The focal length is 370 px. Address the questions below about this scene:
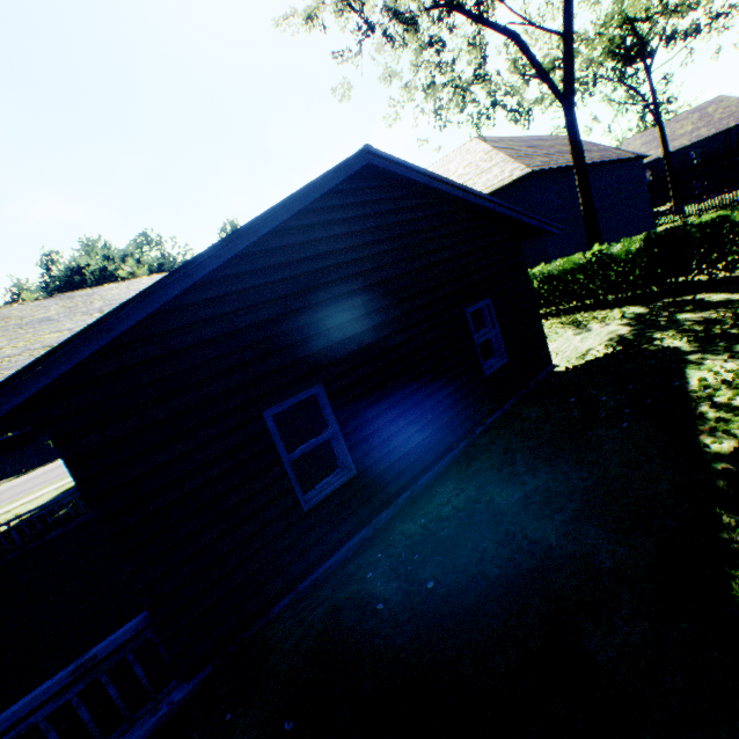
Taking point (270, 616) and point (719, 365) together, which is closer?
point (270, 616)

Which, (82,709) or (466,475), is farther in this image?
(466,475)

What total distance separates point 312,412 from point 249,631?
399 inches

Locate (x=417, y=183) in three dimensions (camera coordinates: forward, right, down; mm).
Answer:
(6732, 869, -3374)

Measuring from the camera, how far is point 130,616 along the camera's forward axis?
6094 millimetres

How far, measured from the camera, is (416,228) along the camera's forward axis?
729 cm

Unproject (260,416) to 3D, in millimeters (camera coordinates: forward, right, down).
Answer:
(5089, -1506, 646)

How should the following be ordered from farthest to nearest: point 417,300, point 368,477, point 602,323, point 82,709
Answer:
point 602,323 > point 417,300 > point 368,477 > point 82,709

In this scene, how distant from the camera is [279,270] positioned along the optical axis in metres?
5.42

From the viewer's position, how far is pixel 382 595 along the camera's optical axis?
13.9 ft

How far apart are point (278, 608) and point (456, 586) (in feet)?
8.37

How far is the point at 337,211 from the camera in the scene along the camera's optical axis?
614cm

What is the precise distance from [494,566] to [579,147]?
55.0 feet

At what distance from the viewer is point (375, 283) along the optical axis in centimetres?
655

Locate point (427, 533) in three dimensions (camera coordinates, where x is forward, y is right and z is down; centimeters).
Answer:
(480, 76, 213)

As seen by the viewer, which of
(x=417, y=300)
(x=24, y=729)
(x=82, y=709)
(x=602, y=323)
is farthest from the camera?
(x=602, y=323)

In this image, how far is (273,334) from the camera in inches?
209

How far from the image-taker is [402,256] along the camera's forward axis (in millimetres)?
7001

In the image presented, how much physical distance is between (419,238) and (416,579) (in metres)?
5.90

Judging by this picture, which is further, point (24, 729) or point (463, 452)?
point (463, 452)

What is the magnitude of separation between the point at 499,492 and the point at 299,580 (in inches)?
122

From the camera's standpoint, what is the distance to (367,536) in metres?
5.93

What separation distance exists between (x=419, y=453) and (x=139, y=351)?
4812 millimetres
